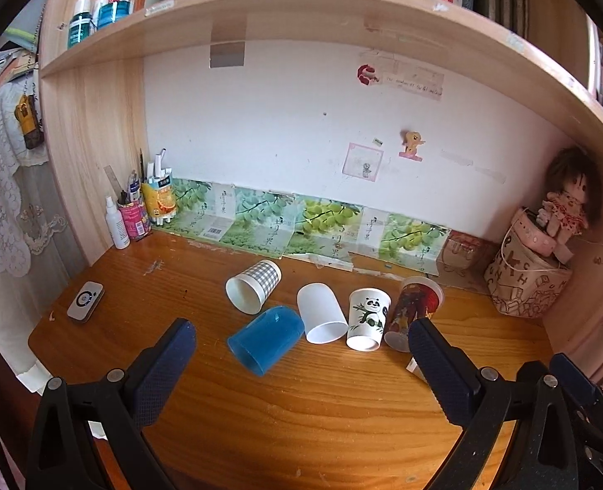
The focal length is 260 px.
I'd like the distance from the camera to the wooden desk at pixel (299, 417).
28.9cm
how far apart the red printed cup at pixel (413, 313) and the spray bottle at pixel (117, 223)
63.6cm
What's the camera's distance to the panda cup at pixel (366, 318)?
36.7cm
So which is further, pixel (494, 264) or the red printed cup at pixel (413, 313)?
Pixel (494, 264)
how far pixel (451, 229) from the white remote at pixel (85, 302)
80.8cm
